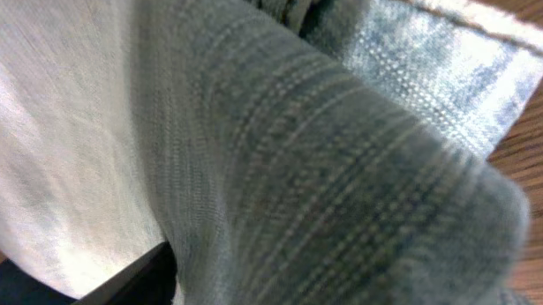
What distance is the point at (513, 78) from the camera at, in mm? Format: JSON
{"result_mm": 61}

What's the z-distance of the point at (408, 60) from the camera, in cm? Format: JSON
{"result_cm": 6.5}

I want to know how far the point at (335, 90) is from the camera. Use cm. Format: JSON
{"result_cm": 6.1}

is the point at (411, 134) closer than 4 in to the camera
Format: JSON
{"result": true}

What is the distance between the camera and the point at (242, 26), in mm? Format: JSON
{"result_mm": 65}

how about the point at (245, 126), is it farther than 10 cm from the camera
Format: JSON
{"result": false}

